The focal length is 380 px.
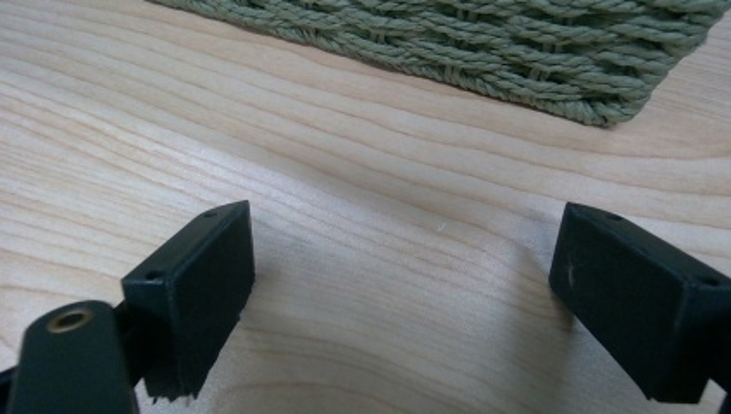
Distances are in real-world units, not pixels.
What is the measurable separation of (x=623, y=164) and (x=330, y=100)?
3.82 inches

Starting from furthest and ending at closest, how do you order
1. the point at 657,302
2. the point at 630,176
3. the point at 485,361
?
1. the point at 630,176
2. the point at 485,361
3. the point at 657,302

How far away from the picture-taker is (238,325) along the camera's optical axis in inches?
3.81

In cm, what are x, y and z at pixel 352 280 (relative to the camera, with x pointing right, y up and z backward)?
(-0.3, -2.0, -10.1)

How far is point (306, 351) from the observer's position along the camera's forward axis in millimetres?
93

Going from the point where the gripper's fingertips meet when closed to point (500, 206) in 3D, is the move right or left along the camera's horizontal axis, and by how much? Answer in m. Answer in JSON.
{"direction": "right", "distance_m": 0.031}

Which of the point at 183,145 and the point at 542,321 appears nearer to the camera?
the point at 542,321

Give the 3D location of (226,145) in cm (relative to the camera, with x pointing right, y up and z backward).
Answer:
(-4.5, 2.0, -12.2)

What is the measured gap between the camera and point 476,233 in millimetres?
107

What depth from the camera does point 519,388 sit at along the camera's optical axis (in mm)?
89

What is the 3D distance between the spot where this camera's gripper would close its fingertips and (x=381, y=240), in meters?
0.008

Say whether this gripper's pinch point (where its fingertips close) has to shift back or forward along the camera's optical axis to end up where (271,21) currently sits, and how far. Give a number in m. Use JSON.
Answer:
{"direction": "forward", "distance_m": 0.026}

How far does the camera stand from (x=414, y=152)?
12.0cm

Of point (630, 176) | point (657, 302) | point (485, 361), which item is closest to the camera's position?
point (657, 302)

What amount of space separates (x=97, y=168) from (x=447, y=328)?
4.62 inches

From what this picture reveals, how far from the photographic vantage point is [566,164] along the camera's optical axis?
0.117m

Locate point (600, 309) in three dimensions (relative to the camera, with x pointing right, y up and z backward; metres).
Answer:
(0.047, -0.021, -0.074)

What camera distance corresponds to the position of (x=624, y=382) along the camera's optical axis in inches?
3.51

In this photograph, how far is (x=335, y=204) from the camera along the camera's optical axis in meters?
0.112

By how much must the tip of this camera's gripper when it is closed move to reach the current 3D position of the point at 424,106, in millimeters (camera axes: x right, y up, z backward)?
(12, 41, -16)

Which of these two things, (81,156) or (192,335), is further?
(81,156)

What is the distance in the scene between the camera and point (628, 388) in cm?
8.8

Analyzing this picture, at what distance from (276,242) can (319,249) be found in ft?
0.041

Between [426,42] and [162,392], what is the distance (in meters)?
0.114

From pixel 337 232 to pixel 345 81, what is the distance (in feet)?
0.192

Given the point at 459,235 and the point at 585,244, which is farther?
the point at 459,235
